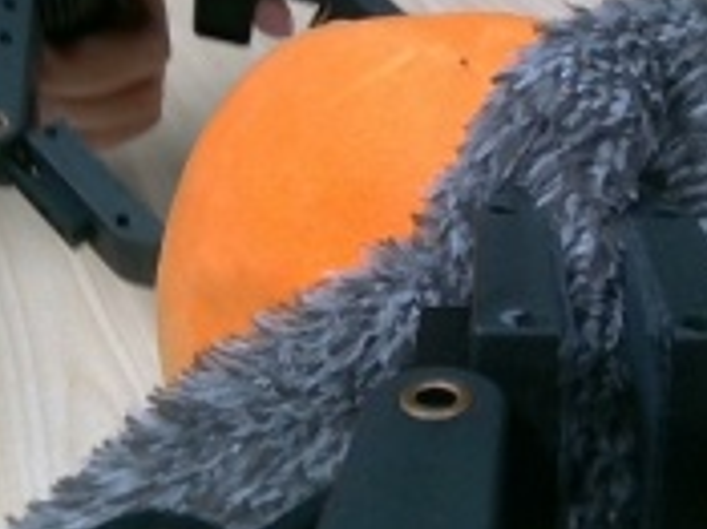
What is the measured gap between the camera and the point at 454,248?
101 mm

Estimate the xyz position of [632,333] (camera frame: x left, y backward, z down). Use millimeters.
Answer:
(-28, -86, 7)

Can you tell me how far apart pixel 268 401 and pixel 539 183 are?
4.1 cm

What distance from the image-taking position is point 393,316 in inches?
3.84

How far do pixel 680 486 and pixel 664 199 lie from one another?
0.147 feet

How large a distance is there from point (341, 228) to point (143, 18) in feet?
0.52

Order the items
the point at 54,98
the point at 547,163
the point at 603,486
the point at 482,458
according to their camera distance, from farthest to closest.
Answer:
1. the point at 54,98
2. the point at 547,163
3. the point at 603,486
4. the point at 482,458

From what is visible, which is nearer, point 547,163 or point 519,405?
point 519,405

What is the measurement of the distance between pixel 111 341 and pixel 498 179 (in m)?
0.21

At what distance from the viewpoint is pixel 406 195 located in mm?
140

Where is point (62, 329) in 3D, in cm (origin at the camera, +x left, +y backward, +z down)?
(9.2, -30.4, 2.0)

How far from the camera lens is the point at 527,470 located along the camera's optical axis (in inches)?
3.01

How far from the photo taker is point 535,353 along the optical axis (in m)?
0.07

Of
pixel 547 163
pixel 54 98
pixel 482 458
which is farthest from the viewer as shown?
pixel 54 98

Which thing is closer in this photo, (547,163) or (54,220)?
(547,163)

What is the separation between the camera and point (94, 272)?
0.32 meters

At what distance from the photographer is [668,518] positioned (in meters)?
0.08

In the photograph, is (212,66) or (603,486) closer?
(603,486)

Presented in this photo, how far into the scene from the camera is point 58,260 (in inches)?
13.01

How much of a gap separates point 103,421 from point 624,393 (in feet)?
0.70

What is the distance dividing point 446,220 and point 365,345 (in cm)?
2.0

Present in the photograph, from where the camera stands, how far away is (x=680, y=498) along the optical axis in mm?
76

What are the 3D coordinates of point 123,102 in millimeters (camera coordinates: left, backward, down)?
(70, -281, -50)
